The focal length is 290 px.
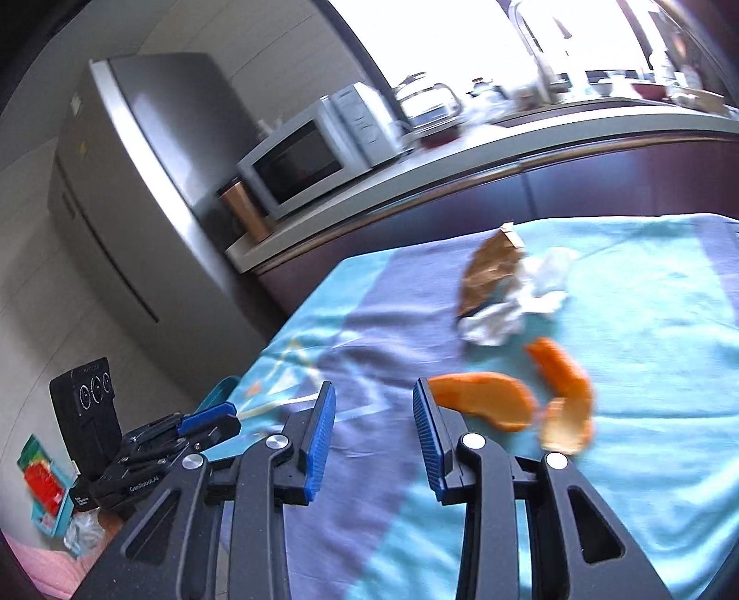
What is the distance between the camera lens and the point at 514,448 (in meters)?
0.14

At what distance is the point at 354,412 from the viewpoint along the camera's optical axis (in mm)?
234

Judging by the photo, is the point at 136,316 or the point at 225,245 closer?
the point at 225,245

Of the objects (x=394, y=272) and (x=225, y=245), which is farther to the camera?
(x=225, y=245)

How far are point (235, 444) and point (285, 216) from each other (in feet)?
2.47

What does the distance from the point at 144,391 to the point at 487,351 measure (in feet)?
5.25

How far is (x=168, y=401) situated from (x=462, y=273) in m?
1.59

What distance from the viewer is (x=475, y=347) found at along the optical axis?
221mm

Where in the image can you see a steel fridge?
(139, 194)

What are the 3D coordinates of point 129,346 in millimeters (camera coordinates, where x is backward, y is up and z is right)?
(-1075, -140, -1267)

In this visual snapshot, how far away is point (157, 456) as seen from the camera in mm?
136

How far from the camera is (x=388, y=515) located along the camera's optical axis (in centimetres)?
15.0

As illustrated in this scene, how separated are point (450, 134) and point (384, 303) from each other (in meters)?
0.58

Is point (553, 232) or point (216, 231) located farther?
point (216, 231)

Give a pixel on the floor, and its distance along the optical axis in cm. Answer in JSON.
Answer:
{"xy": [148, 385], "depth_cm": 112.7}

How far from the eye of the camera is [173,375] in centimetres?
119.6

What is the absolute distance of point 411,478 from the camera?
164 millimetres

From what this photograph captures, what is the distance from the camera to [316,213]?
610 mm

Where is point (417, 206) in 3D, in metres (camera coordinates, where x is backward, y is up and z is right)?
(-0.550, 0.235, 0.095)
